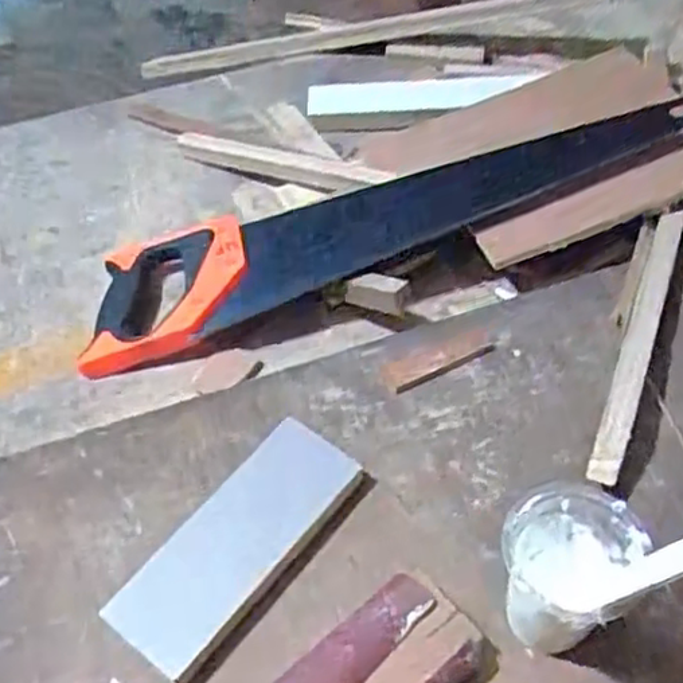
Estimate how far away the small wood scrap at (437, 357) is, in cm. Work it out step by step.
Opposite edges: (385, 382), (488, 334)
Actual size ~ 8.0 cm
Size in the image = sqrt((488 - 385)**2 + (382 - 334)**2) = 114 px
Focal length ~ 850 px
Depth = focal length * actual size / size in the image = 850 * 8.0 / 114 = 59.6 cm
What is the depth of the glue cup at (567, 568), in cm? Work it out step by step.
Opposite edges: (556, 481), (556, 654)
Actual size ~ 9.4 cm
Size in the image = 654 - 481 = 173 px
Depth = focal length * actual size / size in the image = 850 * 9.4 / 173 = 46.2 cm
